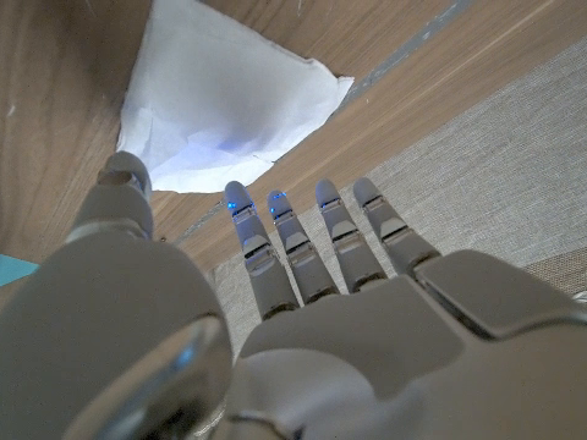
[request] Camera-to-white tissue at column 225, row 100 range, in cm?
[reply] 15.1
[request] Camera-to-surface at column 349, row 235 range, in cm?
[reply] 12.3
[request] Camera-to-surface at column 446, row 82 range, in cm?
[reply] 28.8
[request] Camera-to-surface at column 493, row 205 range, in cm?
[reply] 39.4
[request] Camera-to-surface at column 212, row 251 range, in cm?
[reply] 54.0
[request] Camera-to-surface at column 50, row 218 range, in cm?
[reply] 20.3
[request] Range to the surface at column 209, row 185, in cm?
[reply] 25.1
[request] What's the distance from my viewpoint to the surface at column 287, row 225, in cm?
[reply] 13.8
